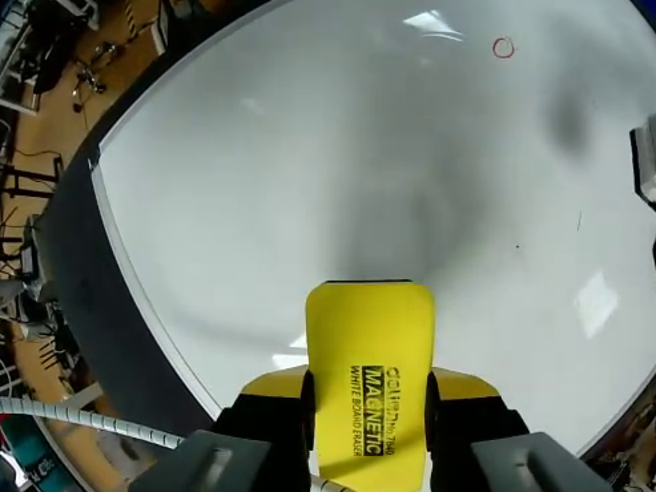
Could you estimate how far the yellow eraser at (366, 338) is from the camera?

Approximately 9.8 centimetres

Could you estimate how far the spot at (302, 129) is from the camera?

Approximately 18.2 centimetres

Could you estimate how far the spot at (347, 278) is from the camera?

Approximately 18.0 centimetres

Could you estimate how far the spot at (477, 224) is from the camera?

Approximately 16.9 centimetres

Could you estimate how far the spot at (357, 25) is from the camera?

Approximately 17.5 centimetres

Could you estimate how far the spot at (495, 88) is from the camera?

Approximately 16.3 centimetres

